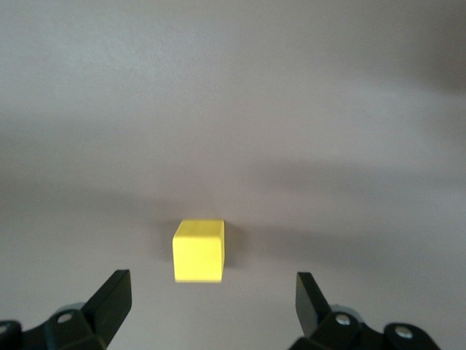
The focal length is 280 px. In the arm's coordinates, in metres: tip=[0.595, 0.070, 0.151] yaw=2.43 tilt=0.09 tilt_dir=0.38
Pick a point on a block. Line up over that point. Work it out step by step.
Block: pixel (198, 251)
Where the gripper would land: (229, 200)
Error right in the picture ≈ -0.030 m
Error up in the picture ≈ -0.039 m
Picture right, in the arm's axes = (cos(yaw), sin(yaw)) = (cos(2.43), sin(2.43)) = (-0.757, 0.653)
Picture up, in the arm's axes = (-sin(yaw), cos(yaw)) = (-0.653, -0.757)
Move = error right × picture right + error up × picture up = -0.030 × (-0.757, 0.653) + (-0.039) × (-0.653, -0.757) = (0.048, 0.010) m
Target = tip + move = (0.595, 0.070) + (0.048, 0.010) = (0.643, 0.080) m
Distance to move = √(0.048² + 0.010²) = 0.049 m
Lined up already (within 0.02 m)? 0.049 ≥ 0.02, so no
